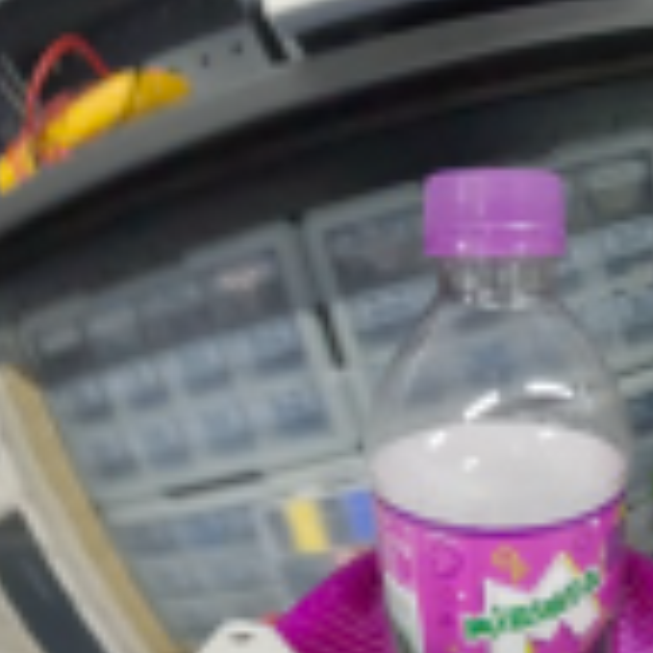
Camera distance of the spot at pixel (191, 3)?
A) 14.3 inches
B) 21.8 inches
Answer: B
The spot at pixel (339, 245) and the spot at pixel (427, 555): which of them is farther from the lens?
A) the spot at pixel (427, 555)
B) the spot at pixel (339, 245)
Answer: B
What's the distance from my viewpoint to the spot at pixel (494, 447)?
A) 3.8 inches
B) 6.6 inches
Answer: A
Which one is farther, camera-wise: the spot at pixel (514, 575) or the spot at pixel (279, 501)?
A) the spot at pixel (279, 501)
B) the spot at pixel (514, 575)
Answer: A
camera to the spot at pixel (629, 84) distance pls
A) 10.1 inches
B) 20.1 inches
Answer: B
I'm wondering how far the spot at pixel (191, 3) is from the spot at pixel (339, 245).
A) 13.9 inches
B) 28.5 inches
Answer: A
